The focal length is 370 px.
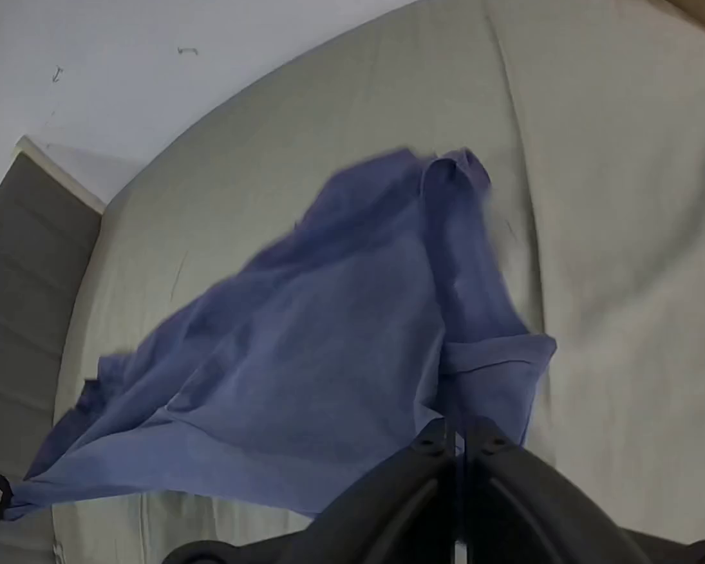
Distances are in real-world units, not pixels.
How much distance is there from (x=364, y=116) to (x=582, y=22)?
1.206ft

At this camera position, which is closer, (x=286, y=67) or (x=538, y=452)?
(x=538, y=452)

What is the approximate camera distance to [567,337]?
227mm

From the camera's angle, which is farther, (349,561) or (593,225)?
(593,225)

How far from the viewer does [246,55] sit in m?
0.749

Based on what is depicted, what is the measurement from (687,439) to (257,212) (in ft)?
1.717

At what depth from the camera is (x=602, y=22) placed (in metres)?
0.359

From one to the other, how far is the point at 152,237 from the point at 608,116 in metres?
0.756

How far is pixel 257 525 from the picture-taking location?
0.297m

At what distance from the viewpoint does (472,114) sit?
37.8 cm

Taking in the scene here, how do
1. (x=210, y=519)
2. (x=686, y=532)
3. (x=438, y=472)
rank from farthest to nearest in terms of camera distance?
(x=210, y=519) > (x=686, y=532) > (x=438, y=472)

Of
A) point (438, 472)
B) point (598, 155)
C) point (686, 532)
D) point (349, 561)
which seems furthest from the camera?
point (598, 155)

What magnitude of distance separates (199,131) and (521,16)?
73.8cm

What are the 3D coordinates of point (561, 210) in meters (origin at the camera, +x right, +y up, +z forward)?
(0.175, 0.062, 0.271)

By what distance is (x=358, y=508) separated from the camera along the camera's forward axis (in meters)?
0.067

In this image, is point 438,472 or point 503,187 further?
point 503,187

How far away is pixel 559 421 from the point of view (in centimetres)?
20.7

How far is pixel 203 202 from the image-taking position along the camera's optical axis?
60.2 centimetres

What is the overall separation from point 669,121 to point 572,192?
15.2 cm

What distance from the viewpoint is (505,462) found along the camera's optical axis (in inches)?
2.91

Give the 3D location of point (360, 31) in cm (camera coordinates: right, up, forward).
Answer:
(-1.5, 52.6, 66.8)

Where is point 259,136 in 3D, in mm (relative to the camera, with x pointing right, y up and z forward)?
(-176, 249, 613)

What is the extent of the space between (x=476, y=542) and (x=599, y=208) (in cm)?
28.1
